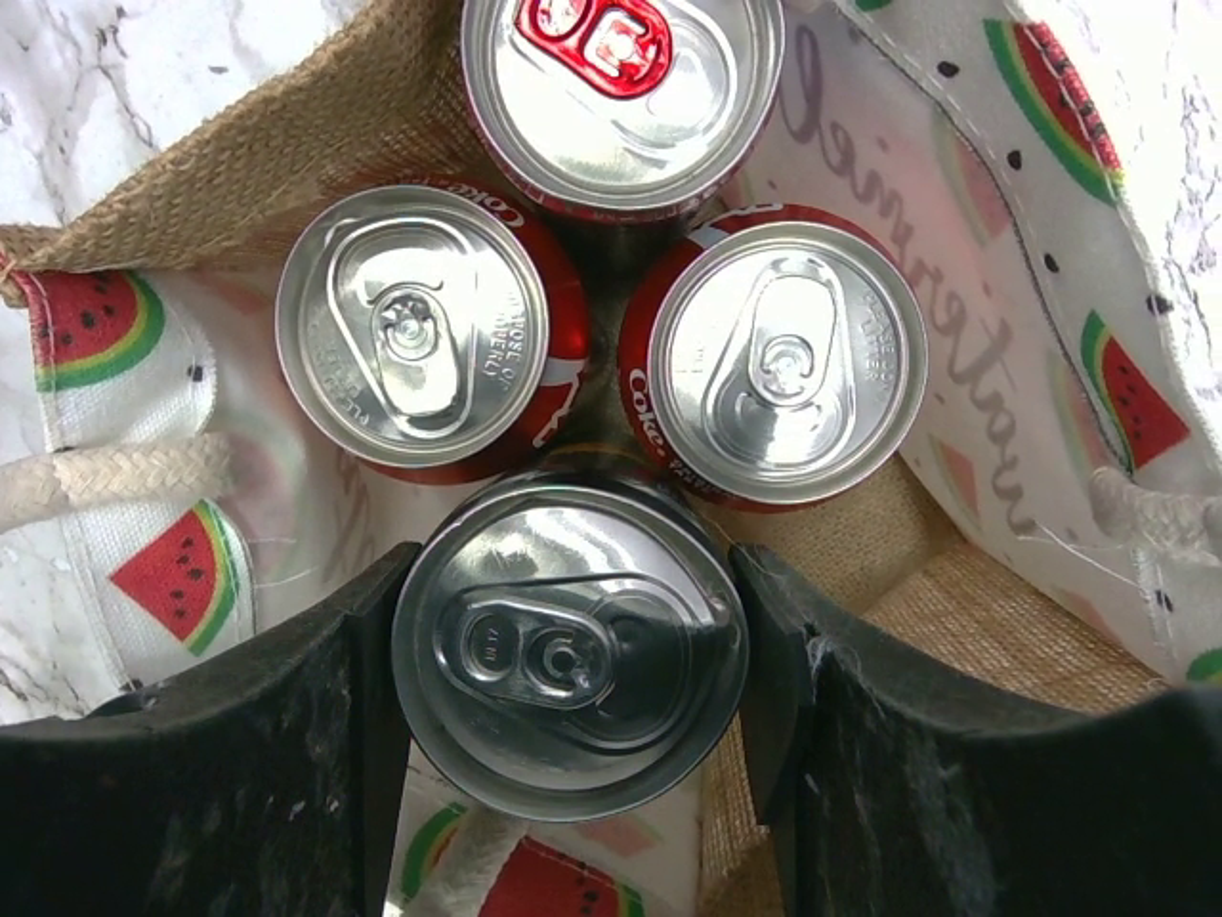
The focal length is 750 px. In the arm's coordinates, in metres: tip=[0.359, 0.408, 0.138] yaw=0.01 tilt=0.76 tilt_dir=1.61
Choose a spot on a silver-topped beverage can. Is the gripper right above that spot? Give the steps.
Silver-topped beverage can: at (569, 574)
Spot straight below the gripper: (580, 554)
Error right in the picture ≈ 0.000 m
Error up in the picture ≈ 0.005 m, ignoring height (the point only appears below the landing spot because of the viewpoint)
Picture right, in the arm's axes = (cos(yaw), sin(yaw)) = (cos(0.01), sin(0.01)) = (1.000, 0.010)
Picture up, in the arm's axes = (-sin(yaw), cos(yaw)) = (-0.010, 1.000)
Move = error right · picture right + error up · picture up = 0.000 · (1.000, 0.010) + 0.005 · (-0.010, 1.000) = (0.000, 0.005) m
New position = tip + move = (0.359, 0.408) + (0.000, 0.005) = (0.359, 0.413) m
Length of the move = √(0.000² + 0.005²) = 0.005 m
Lined up (within 0.02 m)? 0.005 < 0.02, so yes
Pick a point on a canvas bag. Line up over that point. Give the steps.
Canvas bag: at (210, 172)
Spot straight below the gripper: (580, 554)
Error right in the picture ≈ -0.059 m
Error up in the picture ≈ 0.069 m
Picture right, in the arm's axes = (cos(yaw), sin(yaw)) = (cos(0.01), sin(0.01)) = (1.000, 0.010)
Picture up, in the arm's axes = (-sin(yaw), cos(yaw)) = (-0.010, 1.000)
Move = error right · picture right + error up · picture up = -0.059 · (1.000, 0.010) + 0.069 · (-0.010, 1.000) = (-0.060, 0.068) m
New position = tip + move = (0.359, 0.408) + (-0.060, 0.068) = (0.299, 0.476) m
Length of the move = √((-0.060)² + 0.068²) = 0.091 m
Lined up to begin with (within 0.02 m)? 0.091 ≥ 0.02, so no
